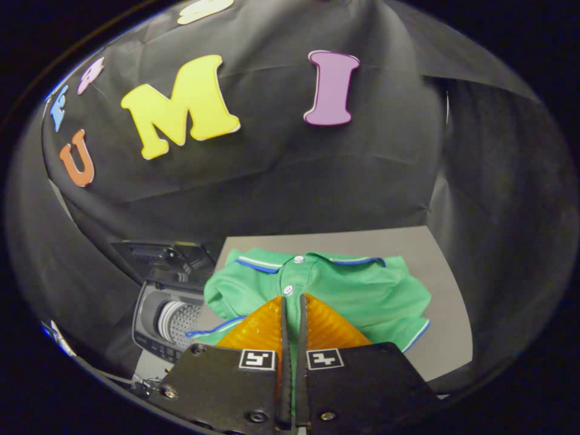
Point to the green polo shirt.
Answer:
(327, 290)

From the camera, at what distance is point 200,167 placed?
568mm

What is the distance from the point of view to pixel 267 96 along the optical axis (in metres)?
0.420

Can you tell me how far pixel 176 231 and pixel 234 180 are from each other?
0.438m

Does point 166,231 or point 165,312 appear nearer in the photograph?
point 165,312

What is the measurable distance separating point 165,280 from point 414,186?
879 millimetres

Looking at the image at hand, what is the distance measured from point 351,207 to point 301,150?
1.060 ft

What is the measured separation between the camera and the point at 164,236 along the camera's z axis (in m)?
0.817

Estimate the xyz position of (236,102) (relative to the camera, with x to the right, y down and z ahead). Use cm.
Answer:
(-14.8, -35.8, 42.5)

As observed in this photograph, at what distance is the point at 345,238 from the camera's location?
0.328m

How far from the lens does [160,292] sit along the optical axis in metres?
0.498

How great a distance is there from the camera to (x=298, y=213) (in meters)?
0.745

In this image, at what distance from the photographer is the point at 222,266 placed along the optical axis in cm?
31.3

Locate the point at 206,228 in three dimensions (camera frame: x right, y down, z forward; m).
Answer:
(-0.358, 0.054, 0.786)

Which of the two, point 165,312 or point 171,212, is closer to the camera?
point 165,312

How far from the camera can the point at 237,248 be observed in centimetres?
34.2

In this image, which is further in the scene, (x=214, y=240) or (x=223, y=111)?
(x=214, y=240)

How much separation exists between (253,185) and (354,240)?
431 mm
